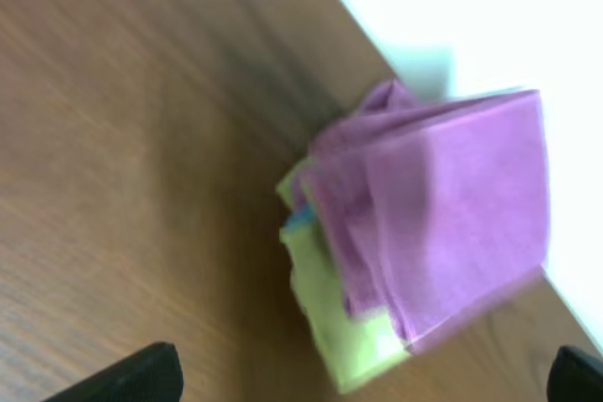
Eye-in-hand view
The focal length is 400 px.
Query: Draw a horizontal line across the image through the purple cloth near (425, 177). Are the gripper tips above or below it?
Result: Below
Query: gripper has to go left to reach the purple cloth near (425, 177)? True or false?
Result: False
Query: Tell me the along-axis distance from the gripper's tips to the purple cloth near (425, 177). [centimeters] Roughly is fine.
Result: ~13 centimeters
